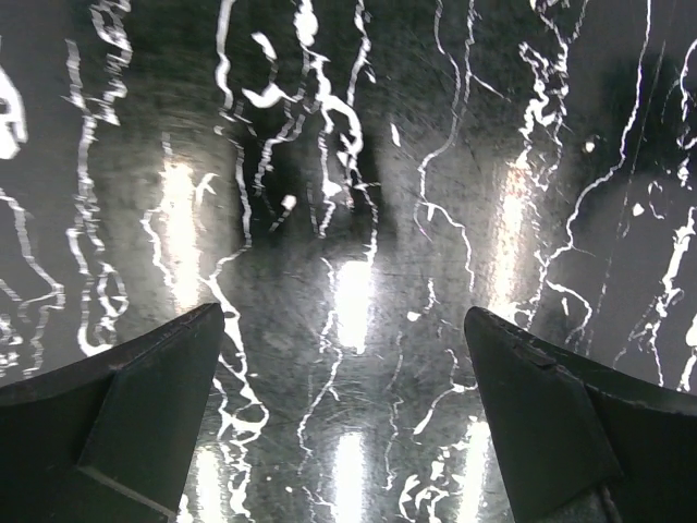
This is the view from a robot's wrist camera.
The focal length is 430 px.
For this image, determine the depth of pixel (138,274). About 204 mm.
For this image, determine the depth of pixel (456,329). About 238 mm.
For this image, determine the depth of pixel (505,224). About 223 mm.
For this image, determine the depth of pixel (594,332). About 253 mm.
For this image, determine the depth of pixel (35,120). About 178 mm.
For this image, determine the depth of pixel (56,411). About 65 mm.
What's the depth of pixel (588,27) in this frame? About 197 mm.
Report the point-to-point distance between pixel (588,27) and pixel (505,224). About 99 mm.
